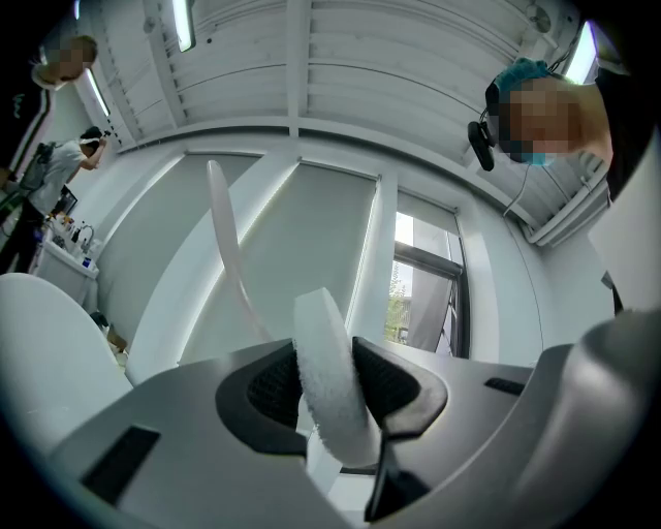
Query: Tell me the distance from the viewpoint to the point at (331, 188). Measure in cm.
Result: 125.0 cm
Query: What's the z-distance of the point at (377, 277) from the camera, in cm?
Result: 72.2 cm
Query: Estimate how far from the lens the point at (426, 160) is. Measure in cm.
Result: 120.1 cm
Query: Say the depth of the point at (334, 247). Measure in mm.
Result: 997 mm
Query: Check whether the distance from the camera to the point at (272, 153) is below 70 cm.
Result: No
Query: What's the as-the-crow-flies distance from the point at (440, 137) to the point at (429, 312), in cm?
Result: 168.9 cm
